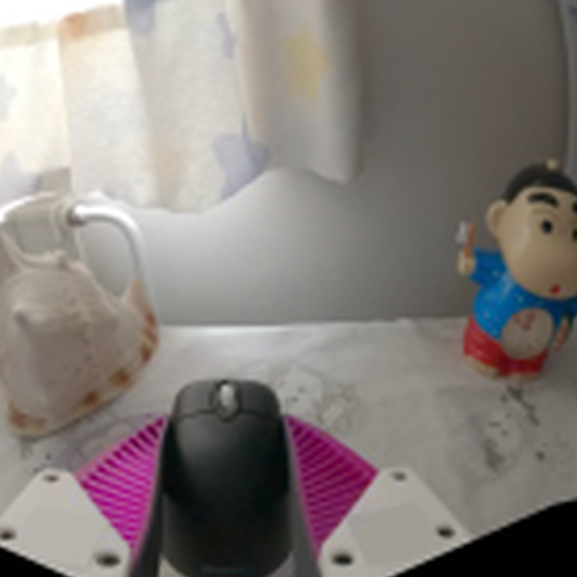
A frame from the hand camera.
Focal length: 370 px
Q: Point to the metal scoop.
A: Can't see any metal scoop
Q: Can you see the cartoon boy figurine?
A: Yes
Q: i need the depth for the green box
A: Not found
